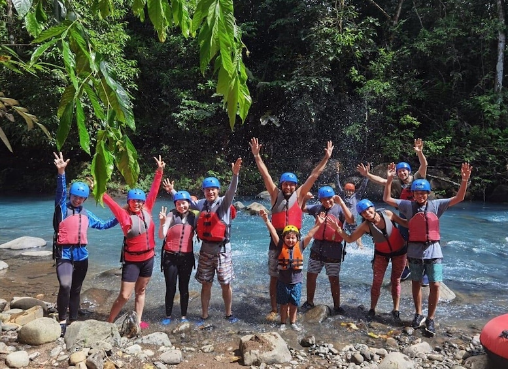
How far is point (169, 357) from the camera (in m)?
4.020
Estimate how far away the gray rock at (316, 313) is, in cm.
526.6
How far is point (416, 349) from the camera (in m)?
4.352
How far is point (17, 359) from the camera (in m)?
3.670
